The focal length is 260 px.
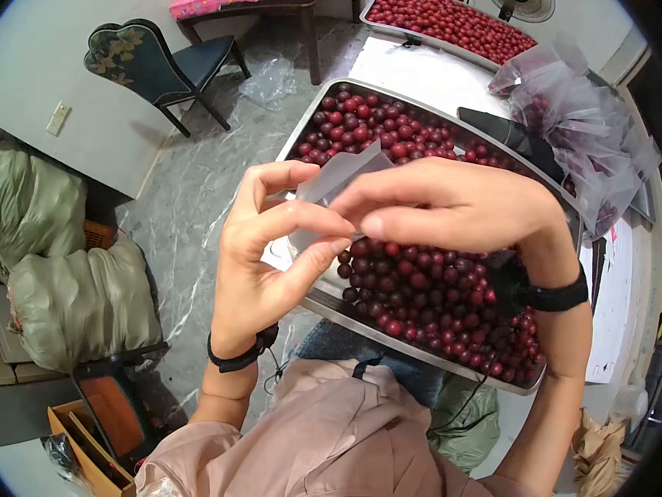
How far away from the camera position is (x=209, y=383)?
26.8 centimetres

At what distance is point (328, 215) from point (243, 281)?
6.7 centimetres

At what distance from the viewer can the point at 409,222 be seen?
13.8 centimetres

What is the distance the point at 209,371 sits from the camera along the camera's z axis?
265 millimetres

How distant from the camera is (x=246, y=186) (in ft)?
0.542

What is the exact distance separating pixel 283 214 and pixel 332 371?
0.426 m

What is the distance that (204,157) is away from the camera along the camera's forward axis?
1.387 metres

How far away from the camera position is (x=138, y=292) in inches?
42.54

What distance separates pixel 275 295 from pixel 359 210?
7.9cm

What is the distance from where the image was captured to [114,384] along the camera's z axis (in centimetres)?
70.4

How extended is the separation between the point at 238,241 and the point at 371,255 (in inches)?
9.34

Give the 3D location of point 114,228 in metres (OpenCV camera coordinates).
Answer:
(-1.521, -0.141, 1.310)

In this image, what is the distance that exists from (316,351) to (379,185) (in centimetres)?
46.9

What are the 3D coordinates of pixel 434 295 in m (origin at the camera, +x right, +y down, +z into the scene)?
(0.148, 0.066, 0.337)

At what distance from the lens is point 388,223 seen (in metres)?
0.145

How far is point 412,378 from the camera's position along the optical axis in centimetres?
49.3

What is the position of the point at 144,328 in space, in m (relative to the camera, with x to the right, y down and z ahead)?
(-1.036, 0.457, 1.097)
